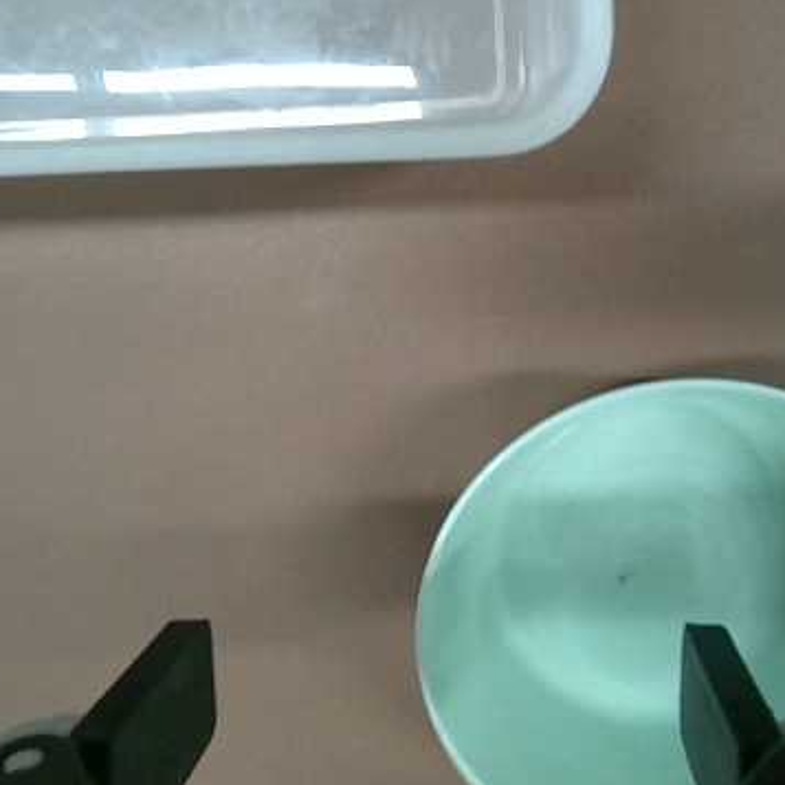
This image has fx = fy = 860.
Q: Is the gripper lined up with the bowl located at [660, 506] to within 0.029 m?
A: nope
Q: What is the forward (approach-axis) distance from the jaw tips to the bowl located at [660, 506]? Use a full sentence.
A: The approach depth from the fingertips to the bowl located at [660, 506] is about 56 mm.
